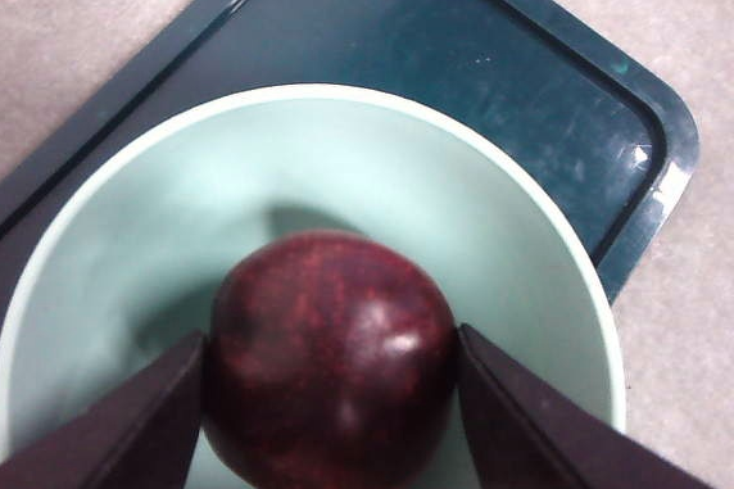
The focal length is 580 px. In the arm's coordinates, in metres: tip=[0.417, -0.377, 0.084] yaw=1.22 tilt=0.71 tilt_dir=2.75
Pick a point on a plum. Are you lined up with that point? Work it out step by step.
Plum: pixel (330, 365)
Spot straight below the gripper: (337, 345)
Offset right in the picture ≈ -0.002 m
Offset up in the picture ≈ -0.006 m
Picture right, in the arm's axes = (cos(yaw), sin(yaw)) = (cos(1.22), sin(1.22)) = (0.344, 0.939)
Picture up, in the arm's axes = (-sin(yaw), cos(yaw)) = (-0.939, 0.344)
Move = offset right × picture right + offset up × picture up = -0.002 × (0.344, 0.939) + (-0.006) × (-0.939, 0.344) = (0.005, -0.004) m
Target = tip + move = (0.417, -0.377) + (0.005, -0.004) = (0.422, -0.381) m
Length of the move = √(0.005² + (-0.004)²) = 0.006 m
Lined up (within 0.02 m)? 0.006 < 0.02, so yes
